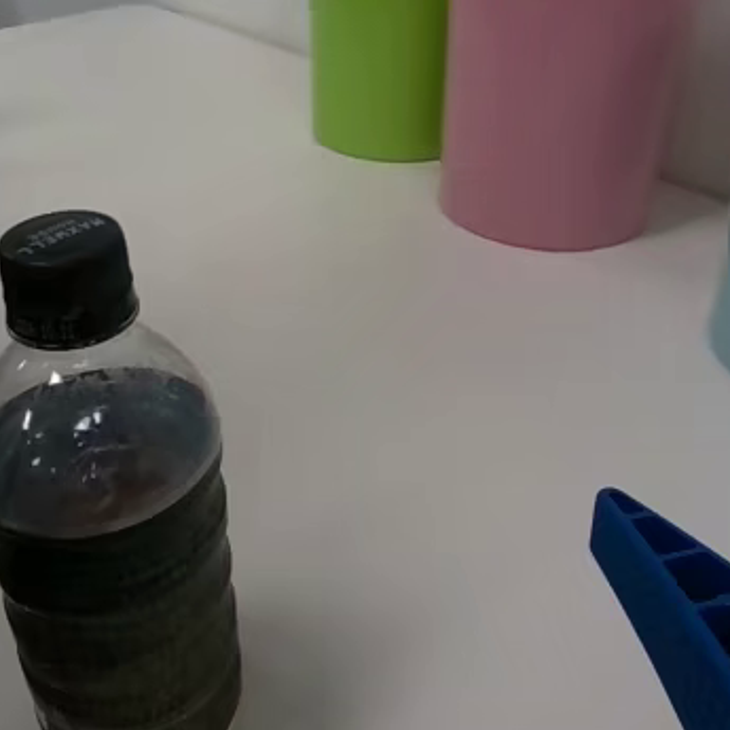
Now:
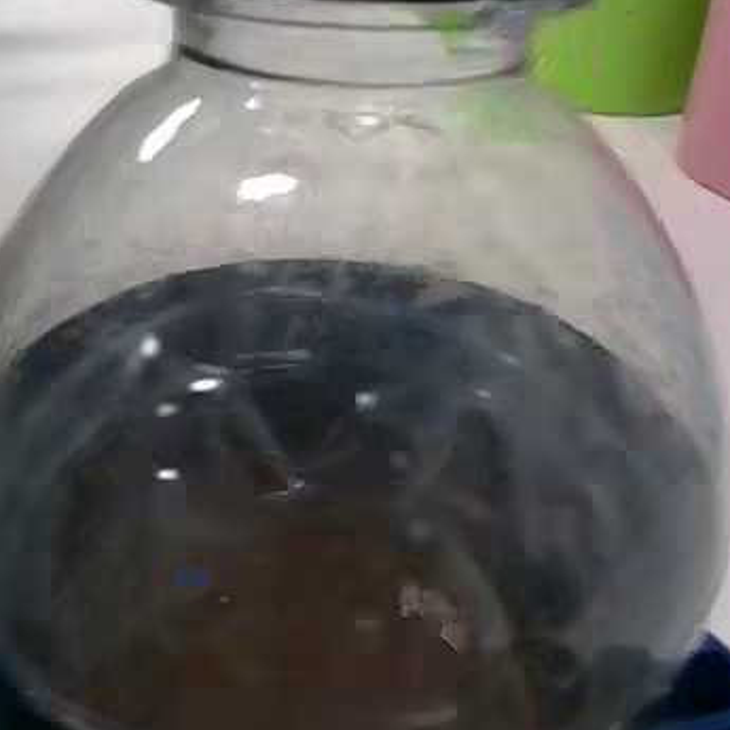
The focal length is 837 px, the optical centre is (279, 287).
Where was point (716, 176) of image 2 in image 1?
[459, 214]
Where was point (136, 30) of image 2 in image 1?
[25, 111]
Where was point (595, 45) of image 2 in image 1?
[380, 111]
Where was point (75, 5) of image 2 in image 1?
out of view
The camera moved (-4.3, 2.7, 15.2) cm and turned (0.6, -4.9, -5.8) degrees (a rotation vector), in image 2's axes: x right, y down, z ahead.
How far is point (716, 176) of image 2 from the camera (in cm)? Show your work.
Match in image 1: (459, 214)
Lens distortion: small
With the camera's turn undone = (459, 214) rotated by (-0.6, 4.9, 5.8) degrees = (541, 244)
Disparity in x = 541 - 716 = -175 px
Pixels from centre = 541 - 279 = 262 px
Depth = (focal length × move right - pixels from centre × move ahead) / disparity = (837 × (-4.3) - 262 × 15.2) / (-175) = (-3599.1 - 3982.4) / (-175) = -7581.5 / (-175) = 43.3 cm
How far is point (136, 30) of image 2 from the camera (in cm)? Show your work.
Match in image 1: (25, 111)
Lens distortion: small
With the camera's turn undone = (25, 111) rotated by (-0.6, 4.9, 5.8) degrees = (120, 103)
Disparity in y = 103 - 30 = 73 px
Pixels from centre = 103 - 287 = -184 px
Depth = (focal length × move down - pixels from centre × move ahead) / disparity = (837 × 2.7 - (-184) × 15.2) / 73 = (2259.9 - (-2796.8)) / 73 = 5056.7 / 73 = 69.3 cm
